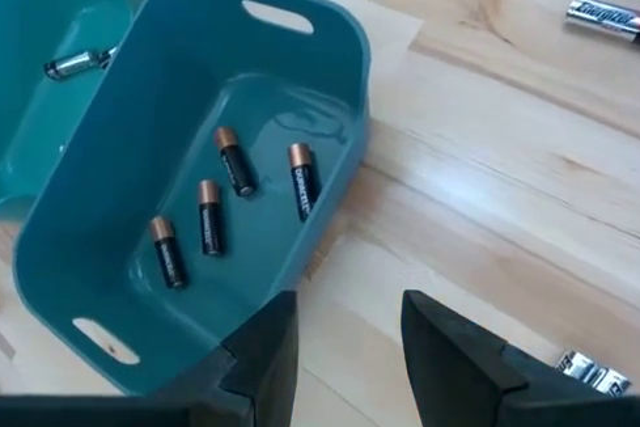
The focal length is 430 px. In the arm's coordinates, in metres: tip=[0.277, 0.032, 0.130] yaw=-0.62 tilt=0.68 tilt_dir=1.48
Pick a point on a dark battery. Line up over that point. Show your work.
Dark battery: at (210, 190)
Where the gripper would land: (421, 323)
Offset right in the image ≈ -0.128 m
Offset up in the image ≈ 0.086 m
Image right, in the arm's axes = (cos(yaw), sin(yaw)) = (cos(-0.62), sin(-0.62)) = (0.814, -0.581)
Image up, in the arm's axes = (-sin(yaw), cos(yaw)) = (0.581, 0.814)
Move = offset right × image right + offset up × image up = -0.128 × (0.814, -0.581) + 0.086 × (0.581, 0.814) = (-0.054, 0.144) m
Target = tip + move = (0.277, 0.032) + (-0.054, 0.144) = (0.223, 0.176) m
Length of the move = √((-0.054)² + 0.144²) = 0.154 m
Lined up to begin with (within 0.02 m)? 0.154 ≥ 0.02, so no
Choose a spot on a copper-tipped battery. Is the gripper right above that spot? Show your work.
Copper-tipped battery: at (168, 253)
Where the gripper would land: (421, 323)
Offset right in the image ≈ -0.157 m
Offset up in the image ≈ 0.046 m
Image right, in the arm's axes = (cos(yaw), sin(yaw)) = (cos(-0.62), sin(-0.62)) = (0.814, -0.581)
Image up, in the arm's axes = (-sin(yaw), cos(yaw)) = (0.581, 0.814)
Move = offset right × image right + offset up × image up = -0.157 × (0.814, -0.581) + 0.046 × (0.581, 0.814) = (-0.101, 0.129) m
Target = tip + move = (0.277, 0.032) + (-0.101, 0.129) = (0.176, 0.161) m
Length of the move = √((-0.101)² + 0.129²) = 0.164 m
Lined up (within 0.02 m)? 0.164 ≥ 0.02, so no
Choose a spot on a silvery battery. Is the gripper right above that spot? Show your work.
Silvery battery: at (576, 364)
Where the gripper would land: (421, 323)
Offset right in the image ≈ 0.071 m
Offset up in the image ≈ -0.020 m
Image right, in the arm's axes = (cos(yaw), sin(yaw)) = (cos(-0.62), sin(-0.62)) = (0.814, -0.581)
Image up, in the arm's axes = (-sin(yaw), cos(yaw)) = (0.581, 0.814)
Move = offset right × image right + offset up × image up = 0.071 × (0.814, -0.581) + (-0.020) × (0.581, 0.814) = (0.046, -0.058) m
Target = tip + move = (0.277, 0.032) + (0.046, -0.058) = (0.323, -0.026) m
Length of the move = √(0.046² + (-0.058)²) = 0.074 m
Lined up (within 0.02 m)? 0.074 ≥ 0.02, so no
